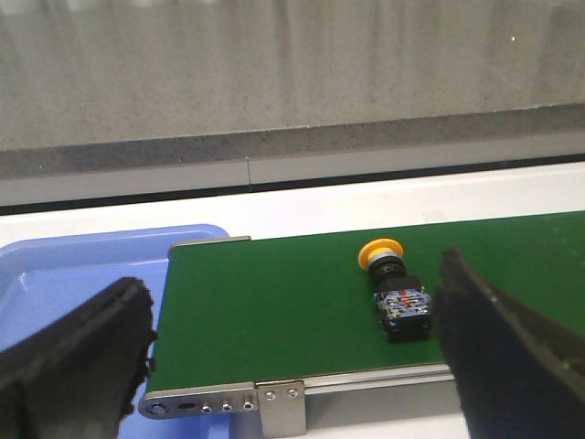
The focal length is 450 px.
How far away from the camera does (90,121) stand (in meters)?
0.581

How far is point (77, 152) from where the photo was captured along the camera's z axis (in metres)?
0.541

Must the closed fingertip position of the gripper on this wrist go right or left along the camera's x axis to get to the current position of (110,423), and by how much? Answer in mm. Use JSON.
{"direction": "left", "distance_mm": 37}

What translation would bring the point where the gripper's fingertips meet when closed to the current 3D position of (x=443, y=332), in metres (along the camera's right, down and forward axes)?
(0.039, 0.000, -0.001)

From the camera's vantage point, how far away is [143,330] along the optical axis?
0.110 metres

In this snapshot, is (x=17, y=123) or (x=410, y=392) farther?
(x=17, y=123)

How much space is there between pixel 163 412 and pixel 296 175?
355 mm

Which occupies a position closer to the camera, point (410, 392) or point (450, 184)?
point (410, 392)

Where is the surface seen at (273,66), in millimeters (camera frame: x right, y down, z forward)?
(-31, -217, 725)

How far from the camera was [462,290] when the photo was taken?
103 mm

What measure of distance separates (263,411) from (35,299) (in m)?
0.280

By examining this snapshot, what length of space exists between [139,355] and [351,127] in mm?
490

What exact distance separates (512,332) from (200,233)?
0.438 metres

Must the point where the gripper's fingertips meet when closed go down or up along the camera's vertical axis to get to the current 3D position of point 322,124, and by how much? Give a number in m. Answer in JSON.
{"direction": "up", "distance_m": 0.128}

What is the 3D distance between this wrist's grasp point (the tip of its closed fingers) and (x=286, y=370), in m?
0.223

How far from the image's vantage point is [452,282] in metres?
0.109

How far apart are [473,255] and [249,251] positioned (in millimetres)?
201

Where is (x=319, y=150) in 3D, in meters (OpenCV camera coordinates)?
(0.034, -0.066, 0.584)

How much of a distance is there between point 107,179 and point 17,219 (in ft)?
0.401

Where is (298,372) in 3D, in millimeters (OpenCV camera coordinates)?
(4, 121, 320)

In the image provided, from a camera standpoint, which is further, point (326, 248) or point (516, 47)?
point (516, 47)

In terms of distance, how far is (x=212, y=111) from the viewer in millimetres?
601

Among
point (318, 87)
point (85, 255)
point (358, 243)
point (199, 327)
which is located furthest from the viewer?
point (318, 87)

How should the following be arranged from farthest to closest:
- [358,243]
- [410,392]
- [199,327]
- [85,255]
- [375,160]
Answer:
1. [375,160]
2. [85,255]
3. [358,243]
4. [410,392]
5. [199,327]

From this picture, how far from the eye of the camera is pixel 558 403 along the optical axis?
6.9cm

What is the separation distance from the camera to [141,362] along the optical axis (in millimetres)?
110

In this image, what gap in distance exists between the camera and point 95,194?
1.913 ft
